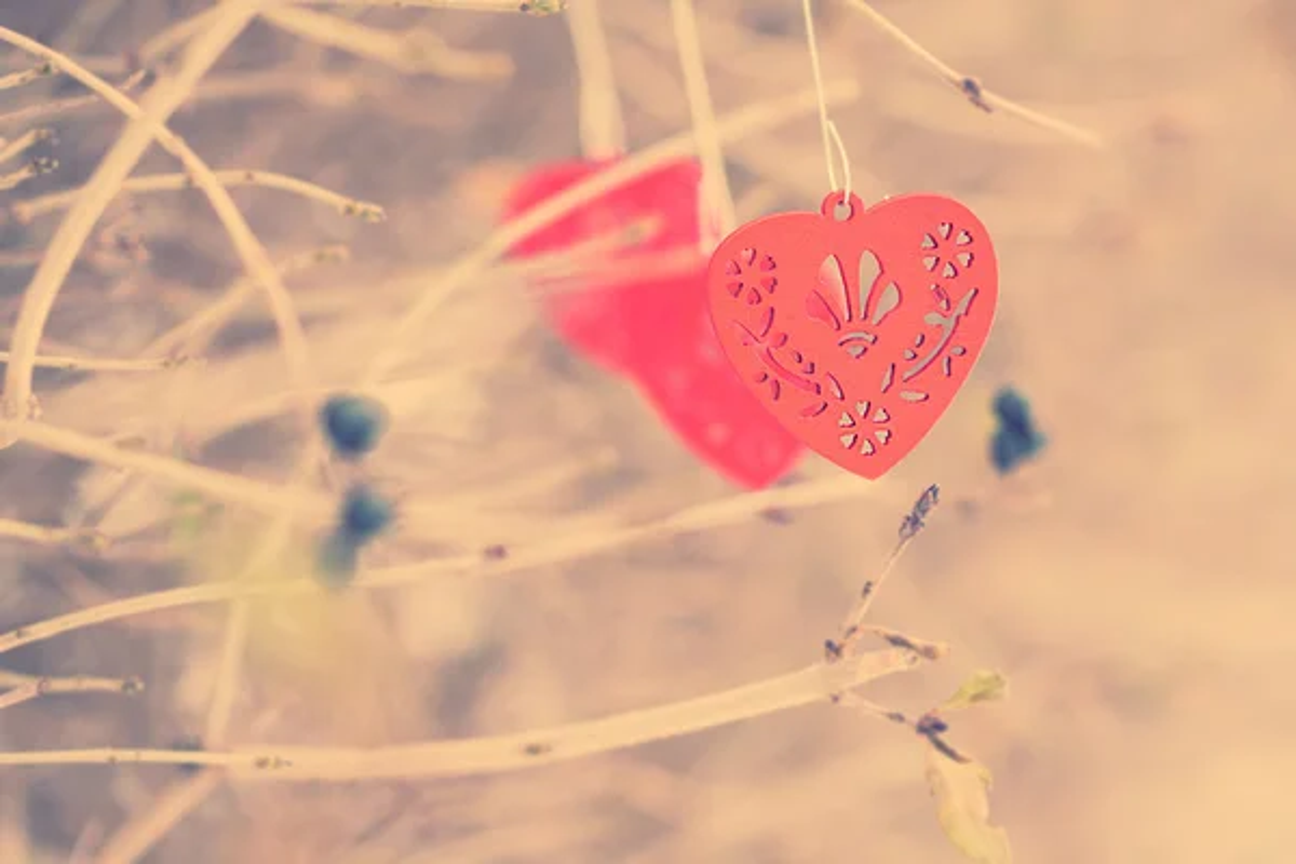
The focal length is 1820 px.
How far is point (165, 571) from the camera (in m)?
0.36
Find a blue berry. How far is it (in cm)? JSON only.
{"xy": [1014, 433], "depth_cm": 38.7}
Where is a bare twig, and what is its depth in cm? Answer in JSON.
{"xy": [223, 178], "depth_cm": 34.7}
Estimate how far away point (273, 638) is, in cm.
36.3
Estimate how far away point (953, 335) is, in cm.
32.3
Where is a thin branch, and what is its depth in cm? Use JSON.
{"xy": [569, 204], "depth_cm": 36.4}
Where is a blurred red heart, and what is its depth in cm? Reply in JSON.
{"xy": [653, 316], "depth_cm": 36.7}
